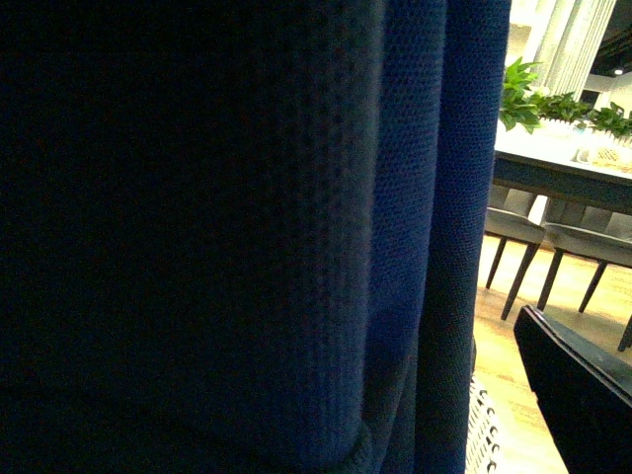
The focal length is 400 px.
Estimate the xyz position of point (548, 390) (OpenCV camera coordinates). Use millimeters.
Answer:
(52, 33, 88)

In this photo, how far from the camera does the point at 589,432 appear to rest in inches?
3.02

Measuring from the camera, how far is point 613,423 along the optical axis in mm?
71

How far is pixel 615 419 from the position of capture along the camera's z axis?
71 millimetres

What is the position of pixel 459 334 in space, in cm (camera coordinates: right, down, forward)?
(3.8, 2.4, 10.3)

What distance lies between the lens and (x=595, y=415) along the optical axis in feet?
0.25

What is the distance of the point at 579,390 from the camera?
0.08 m

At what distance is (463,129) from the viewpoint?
86mm

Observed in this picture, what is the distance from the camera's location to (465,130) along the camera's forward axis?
0.284 feet

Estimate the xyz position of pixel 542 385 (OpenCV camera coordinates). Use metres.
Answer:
(0.052, 0.033, 0.089)

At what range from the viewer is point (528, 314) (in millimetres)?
96

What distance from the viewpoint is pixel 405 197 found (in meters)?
0.07
